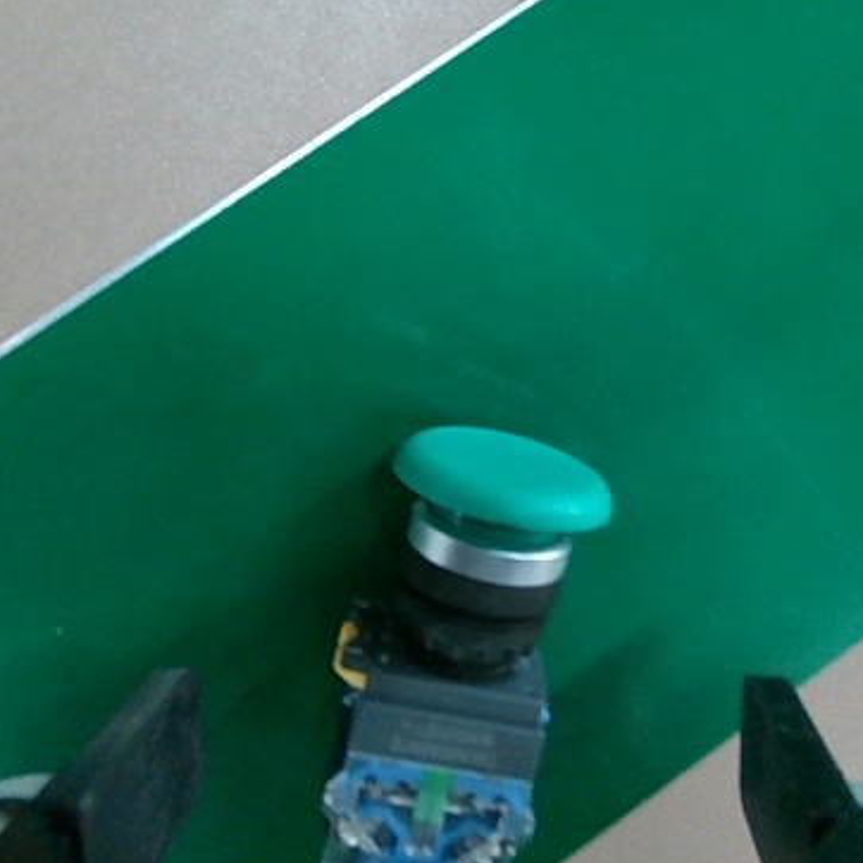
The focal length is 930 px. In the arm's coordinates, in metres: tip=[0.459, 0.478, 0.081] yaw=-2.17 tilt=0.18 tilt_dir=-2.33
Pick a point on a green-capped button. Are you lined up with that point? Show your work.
Green-capped button: at (463, 671)
Going straight down, the gripper lands at: (479, 699)
Gap right in the image ~ -0.003 m
Gap up in the image ~ 0.006 m
Image right, in the arm's axes = (cos(yaw), sin(yaw)) = (cos(-2.17), sin(-2.17)) = (-0.564, -0.826)
Image up, in the arm's axes = (-sin(yaw), cos(yaw)) = (0.826, -0.564)
Move = gap right * image right + gap up * image up = -0.003 * (-0.564, -0.826) + 0.006 * (0.826, -0.564) = (0.007, -0.001) m
New position = tip + move = (0.459, 0.478) + (0.007, -0.001) = (0.466, 0.477) m
Distance to move = sqrt(0.007**2 + (-0.001)**2) = 0.007 m
Lined up (within 0.02 m)? 0.007 < 0.02, so yes
